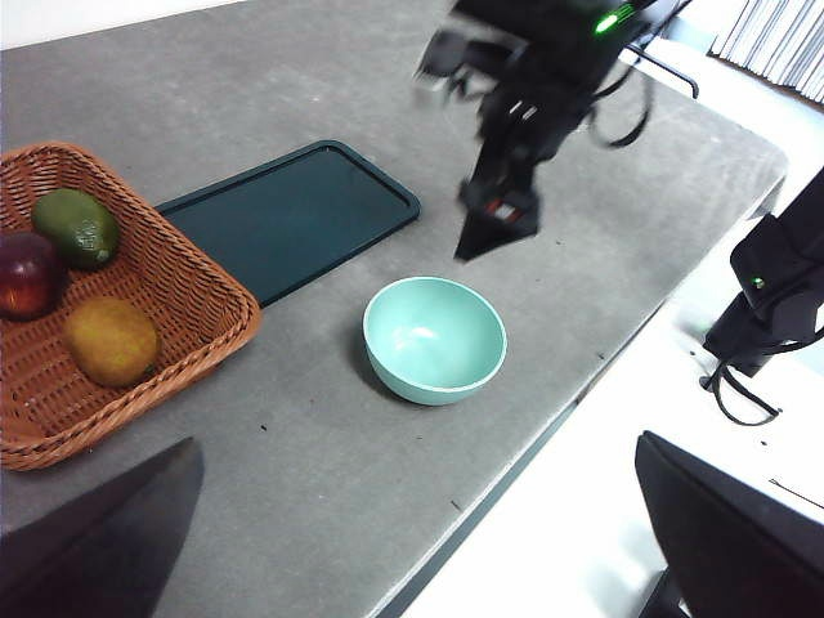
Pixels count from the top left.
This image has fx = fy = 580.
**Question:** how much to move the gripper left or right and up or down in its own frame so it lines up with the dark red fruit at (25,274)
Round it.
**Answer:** 12 inches left, 2 inches down

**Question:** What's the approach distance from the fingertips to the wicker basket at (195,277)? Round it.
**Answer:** 14 inches

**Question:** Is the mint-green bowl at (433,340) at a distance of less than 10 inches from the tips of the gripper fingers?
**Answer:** no

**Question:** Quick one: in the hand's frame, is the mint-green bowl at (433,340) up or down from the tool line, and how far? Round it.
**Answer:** 6 inches down

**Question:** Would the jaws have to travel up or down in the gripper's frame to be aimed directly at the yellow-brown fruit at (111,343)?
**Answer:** down

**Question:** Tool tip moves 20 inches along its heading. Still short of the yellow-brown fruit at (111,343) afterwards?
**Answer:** no

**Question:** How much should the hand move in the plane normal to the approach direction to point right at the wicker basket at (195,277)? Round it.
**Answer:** 7 inches left, 3 inches down

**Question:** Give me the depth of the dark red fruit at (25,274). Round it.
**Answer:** 17 inches

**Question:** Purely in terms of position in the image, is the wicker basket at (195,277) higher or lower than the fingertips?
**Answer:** higher

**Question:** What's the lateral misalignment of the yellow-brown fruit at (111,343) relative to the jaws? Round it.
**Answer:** 9 inches left

